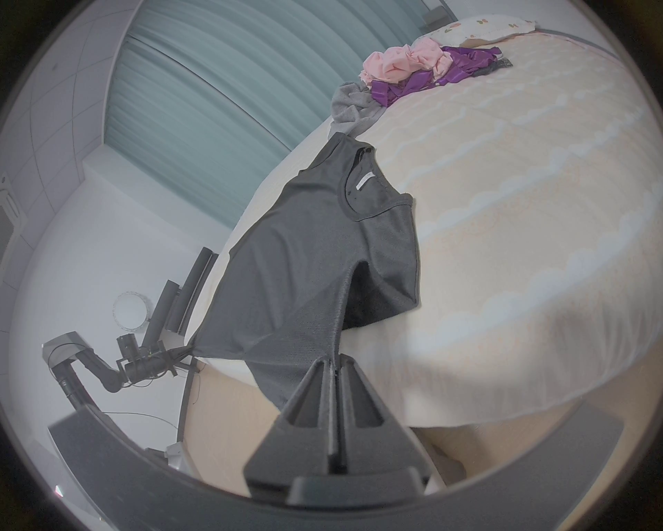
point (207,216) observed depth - 90.5 inches.
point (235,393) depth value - 38.9 inches.
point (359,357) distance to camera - 4.8 inches.
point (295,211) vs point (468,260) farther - Point (295,211).
